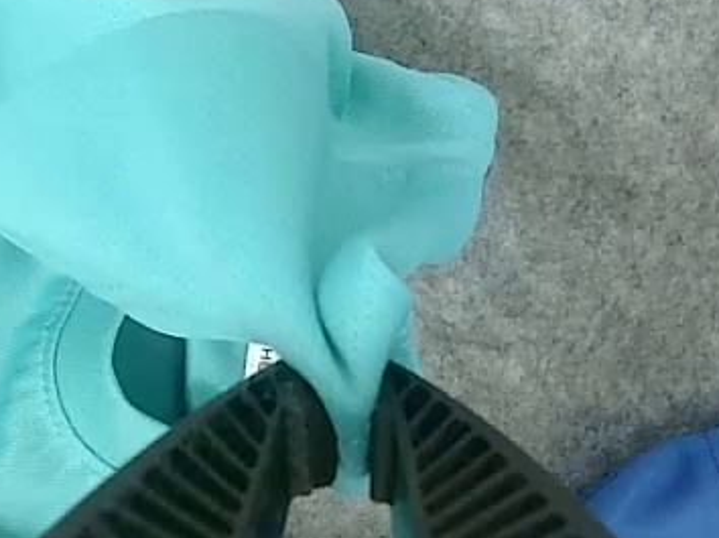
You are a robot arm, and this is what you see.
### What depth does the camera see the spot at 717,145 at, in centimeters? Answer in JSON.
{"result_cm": 27.4}

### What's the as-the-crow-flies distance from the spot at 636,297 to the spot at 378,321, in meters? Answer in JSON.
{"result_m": 0.162}

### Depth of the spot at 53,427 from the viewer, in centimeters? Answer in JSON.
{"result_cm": 21.0}

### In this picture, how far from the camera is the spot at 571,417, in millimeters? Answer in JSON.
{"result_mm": 280}

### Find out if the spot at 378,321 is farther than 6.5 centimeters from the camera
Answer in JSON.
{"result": true}

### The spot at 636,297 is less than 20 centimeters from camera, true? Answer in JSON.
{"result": false}

